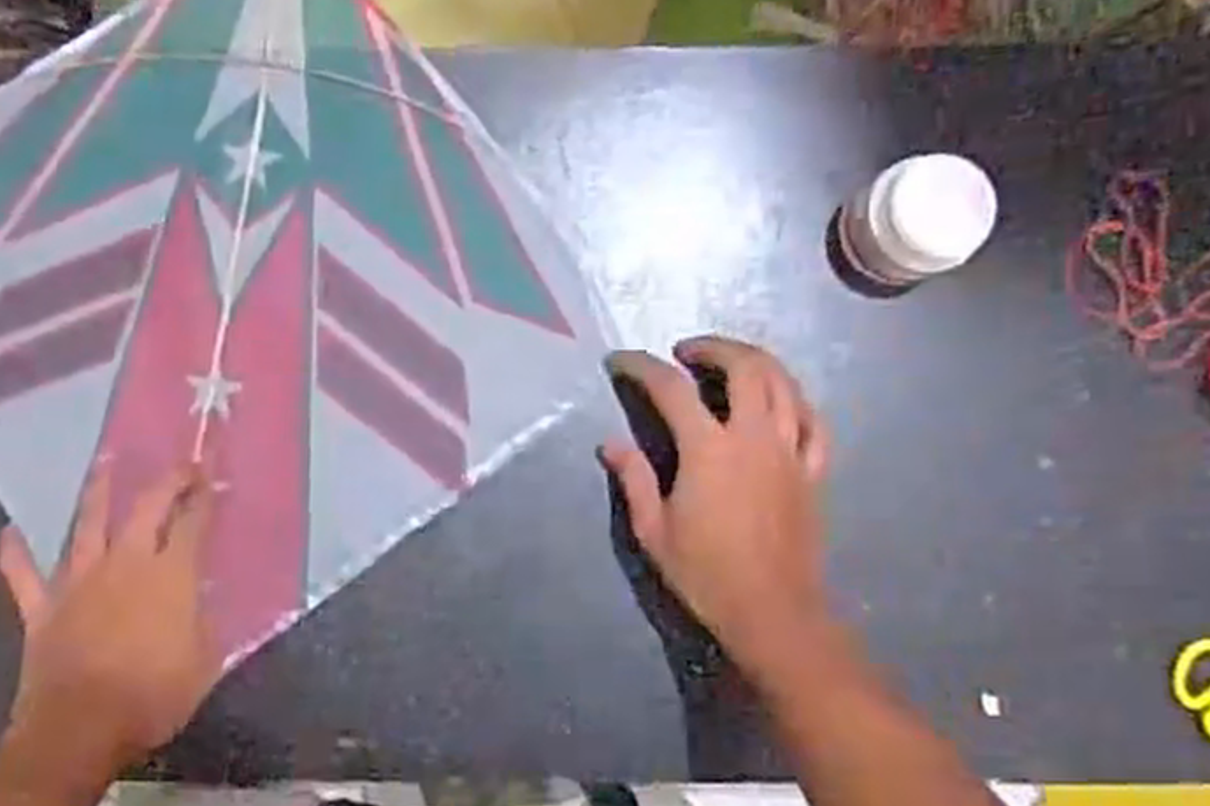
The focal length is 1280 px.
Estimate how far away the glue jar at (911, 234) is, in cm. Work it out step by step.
Endpoints: (830, 264), (993, 183)
Physical span: about 9.6 cm
Span in the image = sqrt((993 - 830)^2 + (264 - 183)^2) = 182 px
Depth = focal length * physical span / span in the image = 1280 * 9.6 / 182 = 67.5 cm
